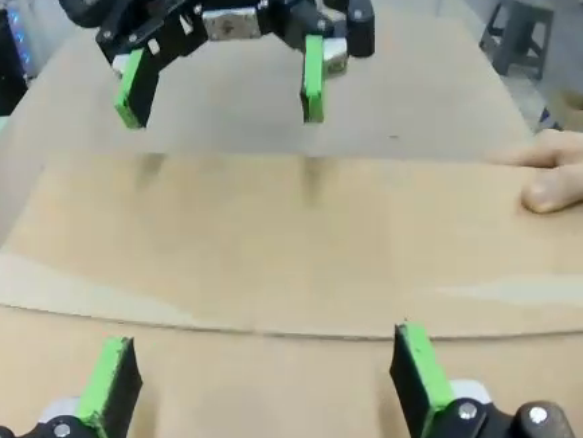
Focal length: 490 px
Prompt: Which of the two, the point at [437, 82] or the point at [198, 329], is further from the camera?
A. the point at [198, 329]
B. the point at [437, 82]
Response: B. the point at [437, 82]

Prompt: Along the viewing direction, how far away is the point at [204, 434]?
A. 0.358 m
B. 0.083 m
C. 0.172 m
Response: C. 0.172 m

Prompt: Looking at this photo, what's the depth of the point at [396, 81]?
A. 0.304 m
B. 0.547 m
Response: B. 0.547 m

Prompt: is the camera less than 0.1 m away from the point at [500, 246]
A. No
B. Yes
Response: A. No

Prompt: How much extra distance from the camera does the point at [7, 169] have compared with the point at [548, 333]?
A. 0.223 m
B. 0.158 m
Response: A. 0.223 m

